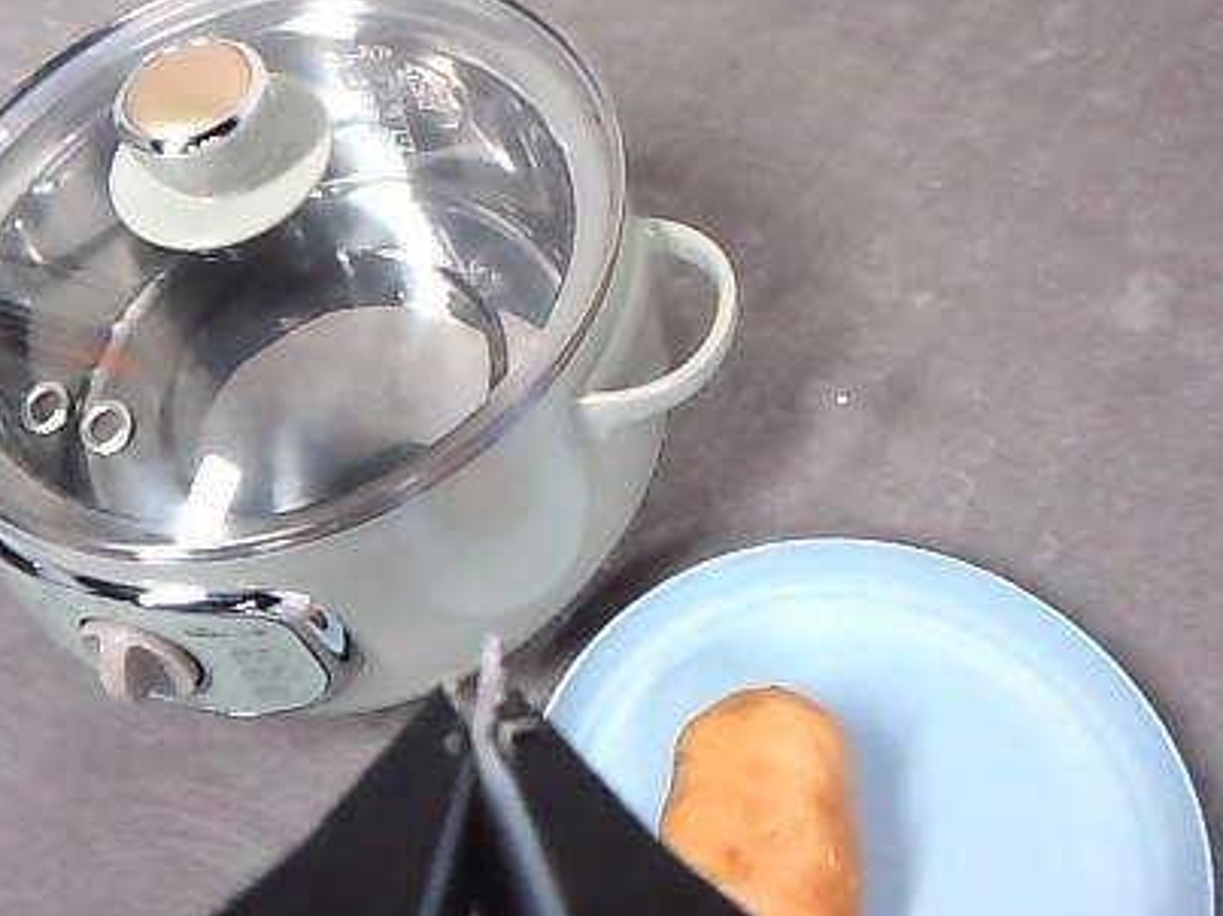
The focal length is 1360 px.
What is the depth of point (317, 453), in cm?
52.9
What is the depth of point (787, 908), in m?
0.38
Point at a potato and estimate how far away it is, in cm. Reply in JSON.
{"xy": [766, 817], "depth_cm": 38.7}
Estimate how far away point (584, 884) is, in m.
0.09
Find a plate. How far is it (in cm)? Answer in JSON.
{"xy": [1021, 747], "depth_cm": 43.2}
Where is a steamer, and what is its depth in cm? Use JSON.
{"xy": [535, 526], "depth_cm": 42.5}
